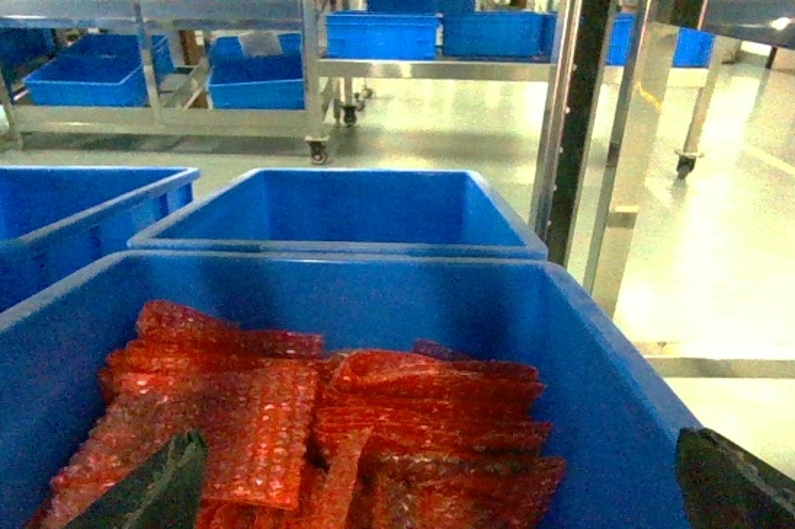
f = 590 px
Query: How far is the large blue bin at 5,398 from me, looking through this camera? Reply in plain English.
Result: The distance between the lens and the large blue bin at 5,398 is 0.308 m.
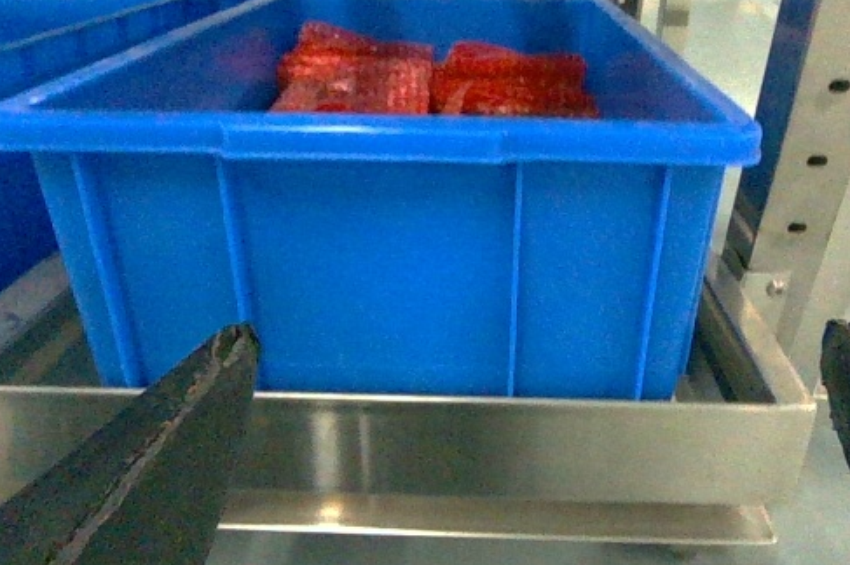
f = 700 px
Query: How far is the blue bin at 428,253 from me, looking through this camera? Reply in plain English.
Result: The distance between the lens and the blue bin at 428,253 is 0.332 m.
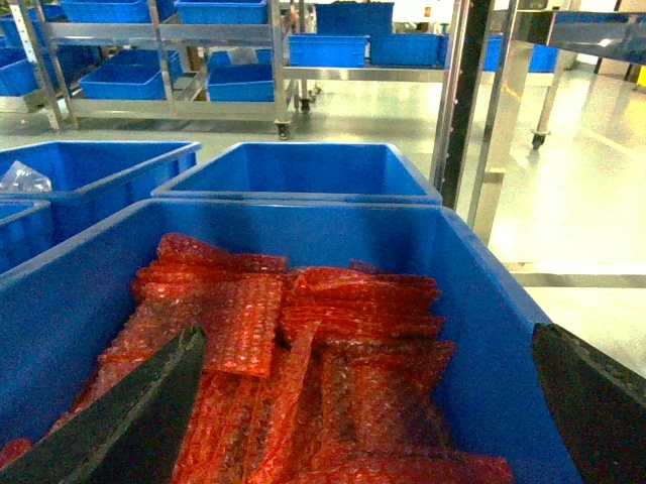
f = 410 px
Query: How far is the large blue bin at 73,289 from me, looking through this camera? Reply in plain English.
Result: The distance between the lens and the large blue bin at 73,289 is 0.317 m.
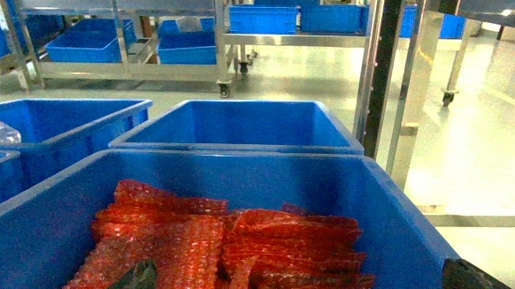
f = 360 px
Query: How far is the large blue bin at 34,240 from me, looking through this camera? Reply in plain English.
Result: The distance between the lens and the large blue bin at 34,240 is 0.309 m.
